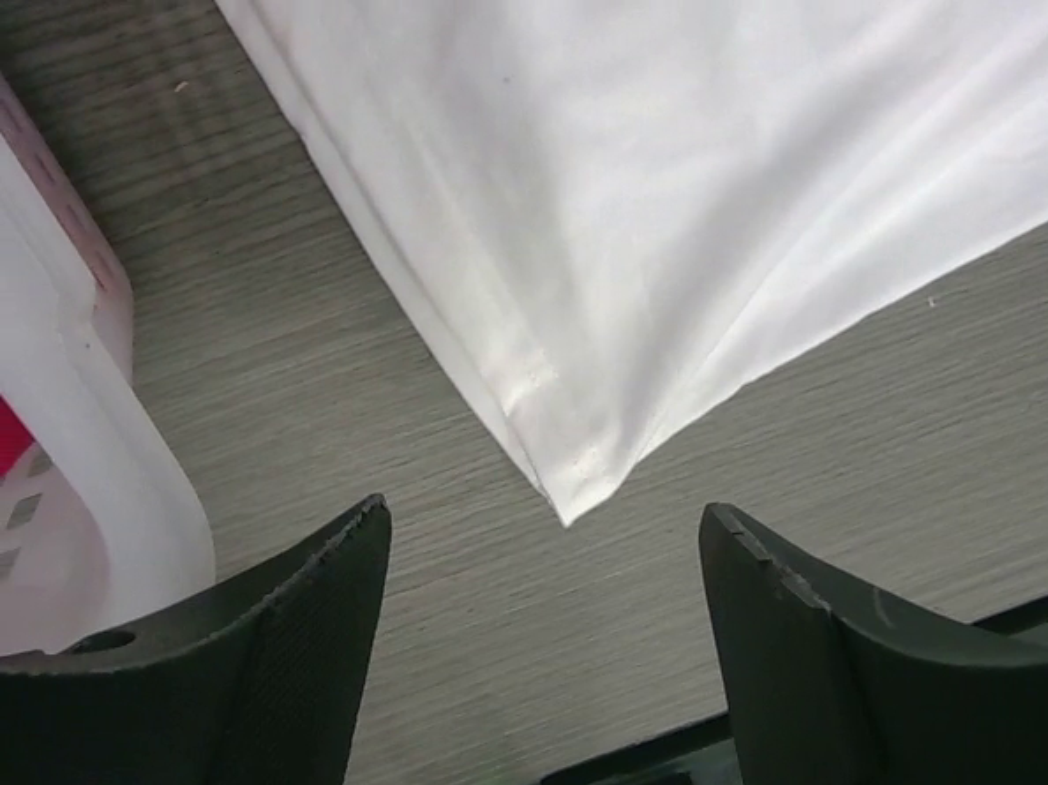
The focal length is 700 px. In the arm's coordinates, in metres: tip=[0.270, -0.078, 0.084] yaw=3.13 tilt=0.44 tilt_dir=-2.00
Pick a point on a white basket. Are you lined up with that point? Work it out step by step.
White basket: pixel (103, 528)
Spot straight below the gripper: (509, 383)
Gap right in the picture ≈ -0.069 m
Gap up in the picture ≈ 0.028 m, after correcting for the viewing angle (in raw pixels, the point is below the landing spot)
Picture right, in the arm's axes = (cos(yaw), sin(yaw)) = (cos(3.13), sin(3.13)) = (-1.000, 0.012)
Picture up, in the arm's axes = (-sin(yaw), cos(yaw)) = (-0.012, -1.000)
Move = gap right * picture right + gap up * picture up = -0.069 * (-1.000, 0.012) + 0.028 * (-0.012, -1.000) = (0.069, -0.029) m
New position = tip + move = (0.270, -0.078) + (0.069, -0.029) = (0.339, -0.107) m
Distance to move = sqrt(0.069^2 + (-0.029)^2) = 0.075 m
Lined up (within 0.02 m)? 0.075 >= 0.02, so no
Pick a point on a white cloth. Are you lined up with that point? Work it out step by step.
White cloth: pixel (621, 203)
Spot straight below the gripper: (509, 383)
Gap right in the picture ≈ 0.032 m
Gap up in the picture ≈ 0.051 m
Picture right, in the arm's axes = (cos(yaw), sin(yaw)) = (cos(3.13), sin(3.13)) = (-1.000, 0.012)
Picture up, in the arm's axes = (-sin(yaw), cos(yaw)) = (-0.012, -1.000)
Move = gap right * picture right + gap up * picture up = 0.032 * (-1.000, 0.012) + 0.051 * (-0.012, -1.000) = (-0.033, -0.051) m
New position = tip + move = (0.270, -0.078) + (-0.033, -0.051) = (0.237, -0.129) m
Distance to move = sqrt((-0.033)^2 + (-0.051)^2) = 0.061 m
Lined up (within 0.02 m)? 0.061 >= 0.02, so no
